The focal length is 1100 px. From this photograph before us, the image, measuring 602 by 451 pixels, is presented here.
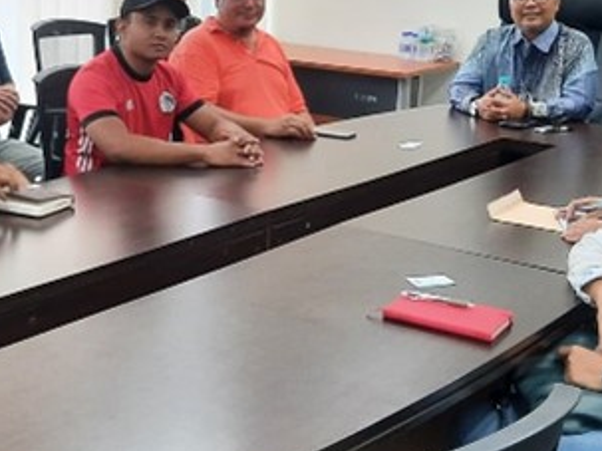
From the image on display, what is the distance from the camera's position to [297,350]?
1745 millimetres

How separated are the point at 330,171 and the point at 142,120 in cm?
59

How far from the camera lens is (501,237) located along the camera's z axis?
101 inches

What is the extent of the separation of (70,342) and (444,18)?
15.6ft

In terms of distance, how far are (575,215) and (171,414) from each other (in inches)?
59.5

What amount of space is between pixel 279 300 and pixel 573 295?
1.90 ft

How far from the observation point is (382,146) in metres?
3.64

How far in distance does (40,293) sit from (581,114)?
2.83 metres

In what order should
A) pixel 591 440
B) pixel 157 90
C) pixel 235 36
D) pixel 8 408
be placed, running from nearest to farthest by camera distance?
1. pixel 8 408
2. pixel 591 440
3. pixel 157 90
4. pixel 235 36

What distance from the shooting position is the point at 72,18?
511 centimetres

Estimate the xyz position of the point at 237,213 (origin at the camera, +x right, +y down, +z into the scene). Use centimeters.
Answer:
(-15, -3, 262)

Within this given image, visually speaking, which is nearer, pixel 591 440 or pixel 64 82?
pixel 591 440

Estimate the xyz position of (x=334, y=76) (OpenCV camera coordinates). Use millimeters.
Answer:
(180, -814, 5989)

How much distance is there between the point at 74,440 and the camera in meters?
1.38

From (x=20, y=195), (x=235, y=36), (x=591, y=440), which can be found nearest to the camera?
(x=591, y=440)

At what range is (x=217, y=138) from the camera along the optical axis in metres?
3.41

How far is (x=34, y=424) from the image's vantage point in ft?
4.65

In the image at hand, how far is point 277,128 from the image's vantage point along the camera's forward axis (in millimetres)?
3593

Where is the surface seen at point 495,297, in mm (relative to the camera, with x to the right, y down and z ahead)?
(364, 133, 2119)

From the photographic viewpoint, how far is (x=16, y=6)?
194 inches

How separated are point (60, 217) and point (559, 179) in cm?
153

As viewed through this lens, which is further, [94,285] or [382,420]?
[94,285]

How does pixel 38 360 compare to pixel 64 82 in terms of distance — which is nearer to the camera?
pixel 38 360
